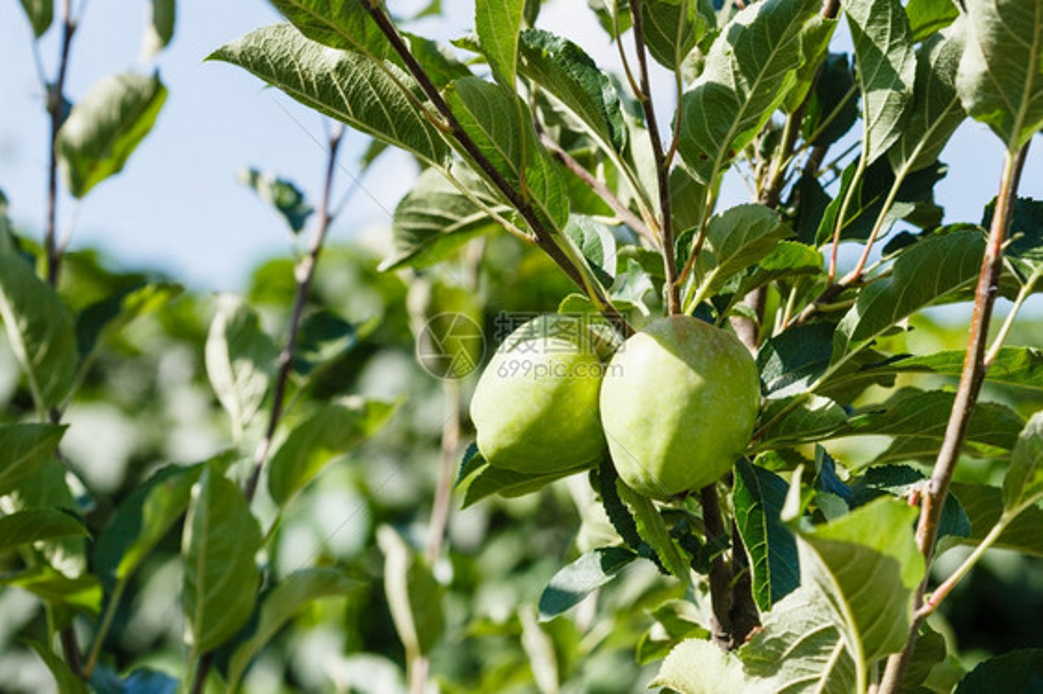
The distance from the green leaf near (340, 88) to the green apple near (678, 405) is 17.3 cm.
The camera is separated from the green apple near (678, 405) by 56.6 cm.
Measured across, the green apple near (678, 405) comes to 6.7 cm.
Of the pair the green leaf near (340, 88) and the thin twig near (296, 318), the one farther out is the thin twig.
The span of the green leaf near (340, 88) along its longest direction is 8.9 cm.
